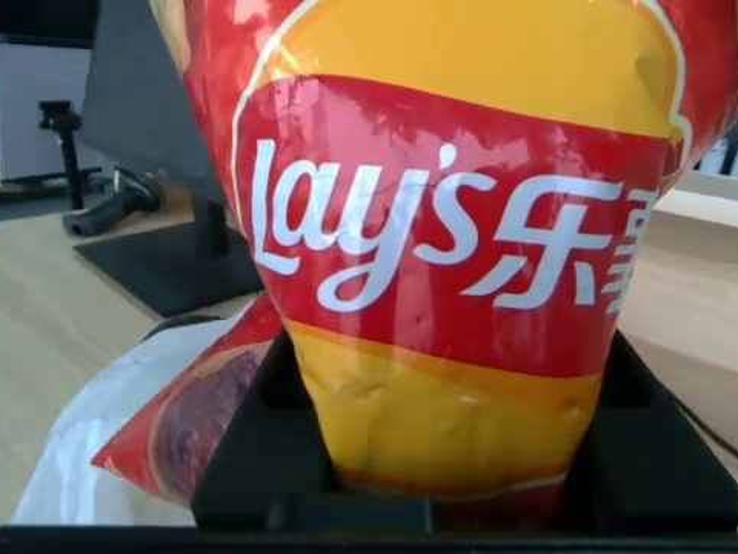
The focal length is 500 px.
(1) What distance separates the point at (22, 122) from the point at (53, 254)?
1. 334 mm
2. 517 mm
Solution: 2
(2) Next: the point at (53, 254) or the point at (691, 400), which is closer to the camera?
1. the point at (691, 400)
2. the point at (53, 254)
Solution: 1
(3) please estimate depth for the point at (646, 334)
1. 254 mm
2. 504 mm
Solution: 2
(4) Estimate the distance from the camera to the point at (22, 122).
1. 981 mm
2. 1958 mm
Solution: 1
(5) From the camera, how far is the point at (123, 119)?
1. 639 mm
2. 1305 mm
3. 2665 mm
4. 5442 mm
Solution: 1
